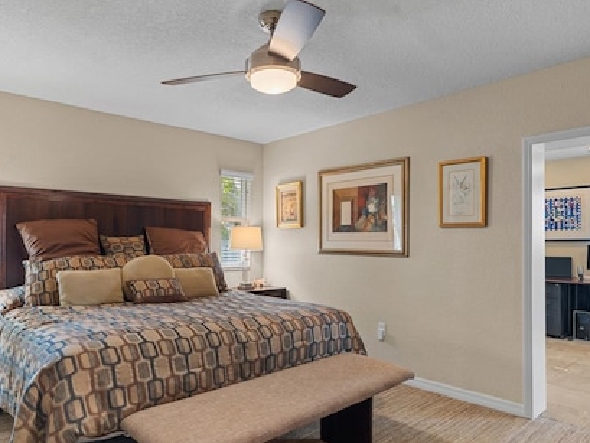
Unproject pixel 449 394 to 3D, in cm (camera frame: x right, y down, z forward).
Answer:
(129, 146, 354)

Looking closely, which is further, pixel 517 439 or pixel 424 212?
pixel 424 212

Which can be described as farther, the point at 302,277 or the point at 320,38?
the point at 302,277

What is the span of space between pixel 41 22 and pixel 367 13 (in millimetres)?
1818

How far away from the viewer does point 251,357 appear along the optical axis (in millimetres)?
2496

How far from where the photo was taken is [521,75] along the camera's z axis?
10.7ft

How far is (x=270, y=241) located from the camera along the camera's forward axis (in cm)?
535

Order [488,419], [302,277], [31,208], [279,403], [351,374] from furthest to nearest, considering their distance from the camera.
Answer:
[302,277]
[31,208]
[488,419]
[351,374]
[279,403]

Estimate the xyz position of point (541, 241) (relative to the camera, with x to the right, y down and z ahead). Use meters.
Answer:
(1.91, 0.16, 3.34)

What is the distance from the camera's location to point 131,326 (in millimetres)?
2315

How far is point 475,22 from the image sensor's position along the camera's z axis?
2496 millimetres

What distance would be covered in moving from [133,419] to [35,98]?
10.2 feet

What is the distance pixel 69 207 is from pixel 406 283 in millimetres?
3118

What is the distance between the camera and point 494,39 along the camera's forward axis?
107 inches

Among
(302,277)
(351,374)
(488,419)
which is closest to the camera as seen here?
(351,374)

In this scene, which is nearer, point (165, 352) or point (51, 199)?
point (165, 352)

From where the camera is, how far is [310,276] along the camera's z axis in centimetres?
482

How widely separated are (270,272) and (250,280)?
0.27 m

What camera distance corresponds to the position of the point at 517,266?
3222 mm

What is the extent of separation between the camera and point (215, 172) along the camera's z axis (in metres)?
5.02

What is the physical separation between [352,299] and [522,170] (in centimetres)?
198

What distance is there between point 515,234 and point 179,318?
8.21 feet

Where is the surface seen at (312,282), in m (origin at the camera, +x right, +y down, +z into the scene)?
(0.19, 0.69, 4.80)
